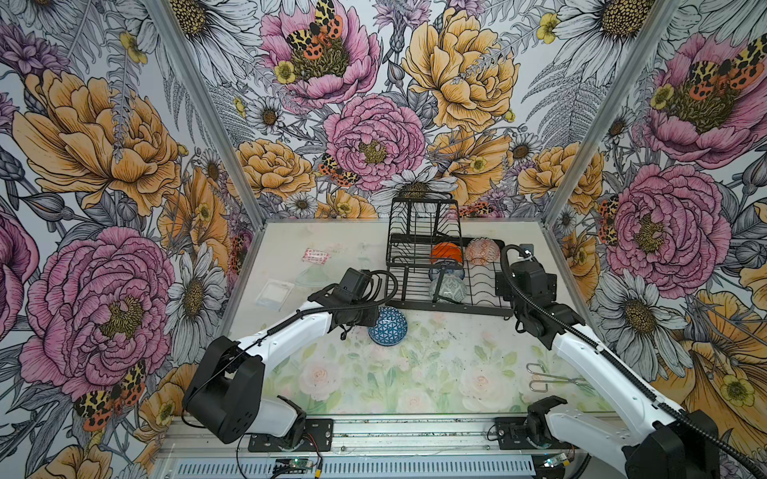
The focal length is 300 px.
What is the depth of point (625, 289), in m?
0.877
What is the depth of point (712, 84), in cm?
64.1
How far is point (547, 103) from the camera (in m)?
0.920
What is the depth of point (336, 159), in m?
1.061
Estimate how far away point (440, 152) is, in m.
1.042
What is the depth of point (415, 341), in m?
0.917
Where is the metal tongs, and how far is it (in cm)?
(527, 365), 86.8 cm
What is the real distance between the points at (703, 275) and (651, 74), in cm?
52.3
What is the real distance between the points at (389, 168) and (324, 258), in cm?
40.4
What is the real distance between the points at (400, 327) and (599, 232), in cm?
71.3
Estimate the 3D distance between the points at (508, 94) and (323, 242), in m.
0.798
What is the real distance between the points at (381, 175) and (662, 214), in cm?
82.0
